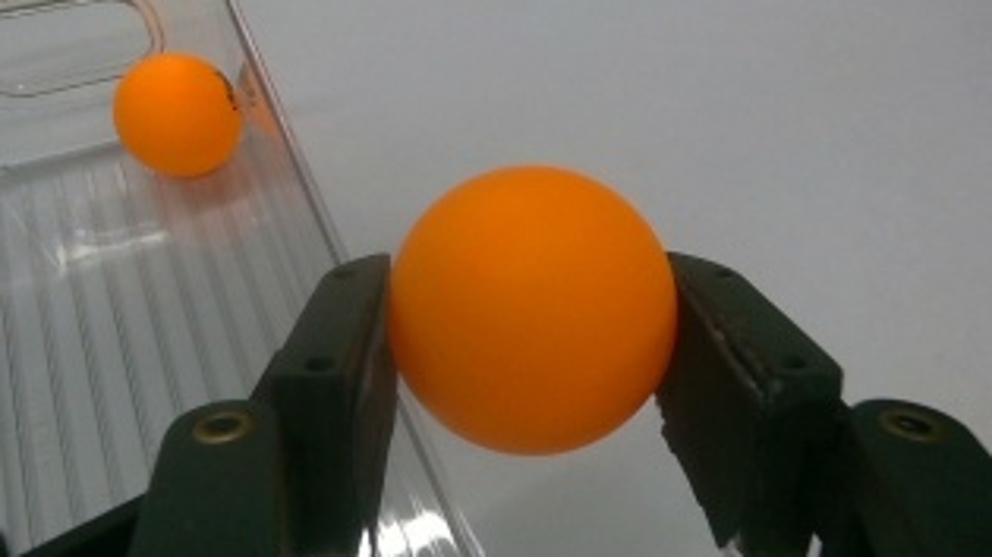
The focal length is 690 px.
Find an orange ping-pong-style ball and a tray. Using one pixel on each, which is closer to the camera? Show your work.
Orange ping-pong-style ball: pixel (530, 322), depth: about 7.3 cm
Tray: pixel (48, 294), depth: about 21.6 cm
Comparison: 7.3 < 21.6
Closer: orange ping-pong-style ball
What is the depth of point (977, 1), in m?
0.345
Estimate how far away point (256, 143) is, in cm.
25.7
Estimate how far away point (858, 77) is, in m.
0.306
